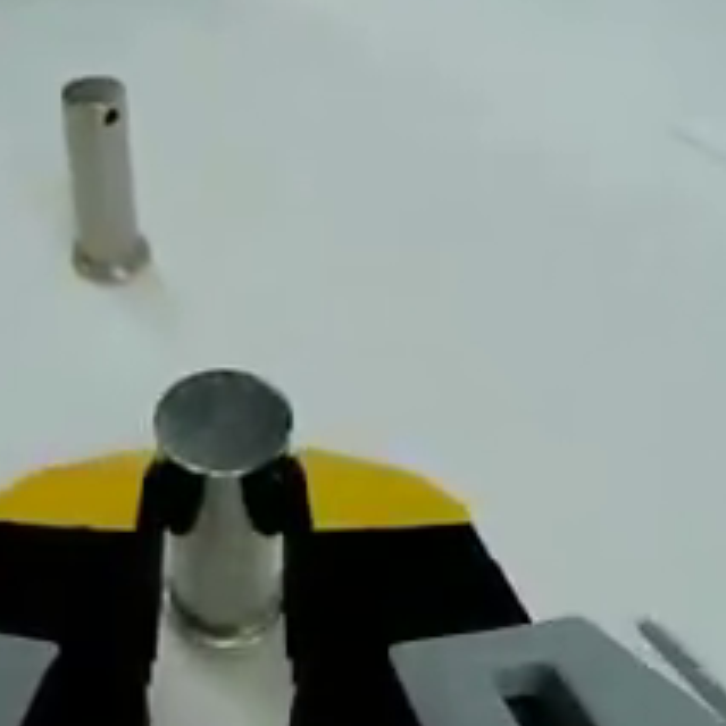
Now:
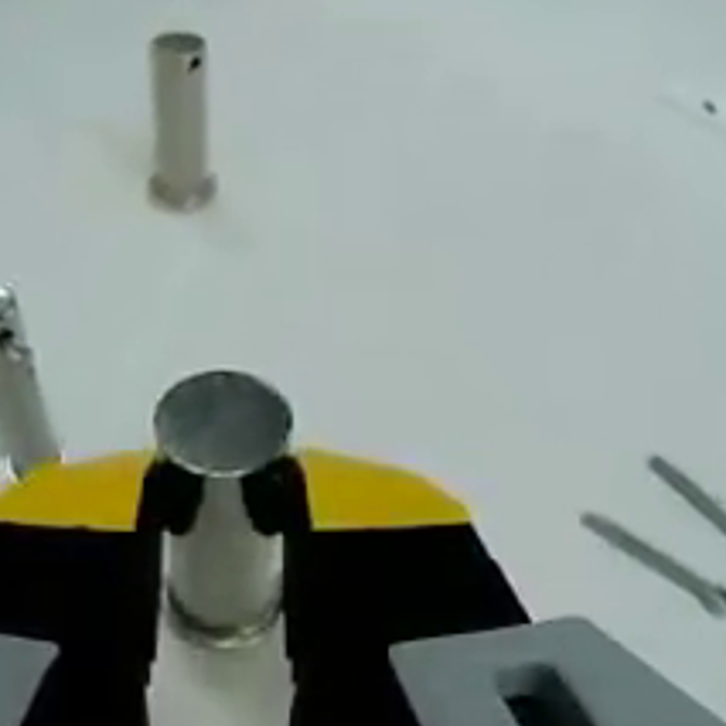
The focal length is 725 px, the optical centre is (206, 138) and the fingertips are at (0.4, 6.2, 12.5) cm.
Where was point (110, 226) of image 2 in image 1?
[35, 291]
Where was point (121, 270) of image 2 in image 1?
[44, 342]
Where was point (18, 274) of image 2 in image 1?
out of view
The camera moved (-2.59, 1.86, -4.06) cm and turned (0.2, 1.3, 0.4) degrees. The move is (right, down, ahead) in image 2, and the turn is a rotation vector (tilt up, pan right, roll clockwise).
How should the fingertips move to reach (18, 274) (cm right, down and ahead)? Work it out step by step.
Same point in image 1: out of view, so can't triangulate
Depth by eye ≈ 24.3 cm
Right of the camera ≈ -6.5 cm
Down from the camera ≈ 4.7 cm
Offset = (right, down, depth) - fingertips = (-6.5, 4.7, 24.3) - (0.4, 6.2, 12.5) = (-6.9, -1.5, 11.8) cm
Between the fingers? no
